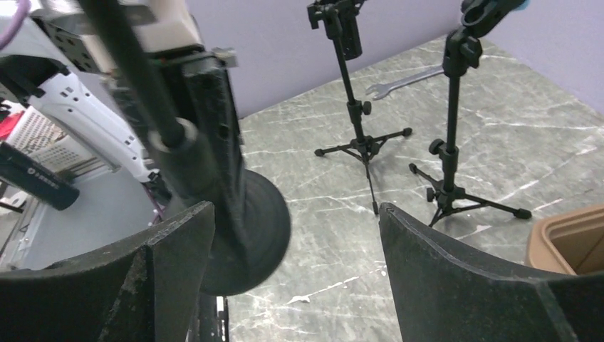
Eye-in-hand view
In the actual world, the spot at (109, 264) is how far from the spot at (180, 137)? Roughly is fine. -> Just about 0.07 m.
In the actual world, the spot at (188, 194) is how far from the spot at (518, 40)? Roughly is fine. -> Just about 0.76 m.
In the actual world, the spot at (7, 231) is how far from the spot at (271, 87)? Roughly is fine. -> Just about 2.40 m.
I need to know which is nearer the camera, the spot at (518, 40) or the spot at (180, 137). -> The closer one is the spot at (180, 137).
